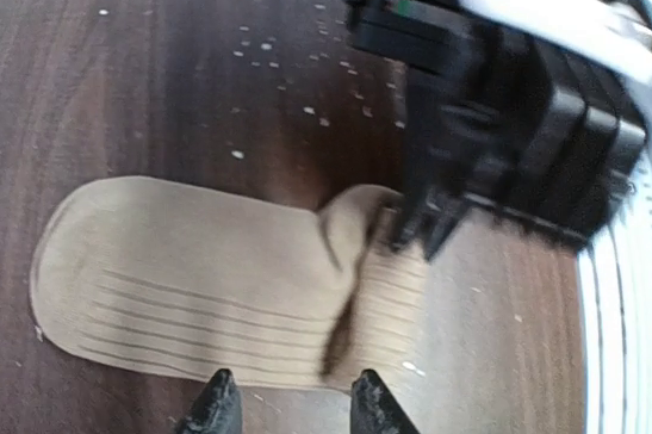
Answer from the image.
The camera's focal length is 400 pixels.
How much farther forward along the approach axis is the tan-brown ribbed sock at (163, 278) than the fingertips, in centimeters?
6.1
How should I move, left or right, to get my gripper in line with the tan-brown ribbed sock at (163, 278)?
left
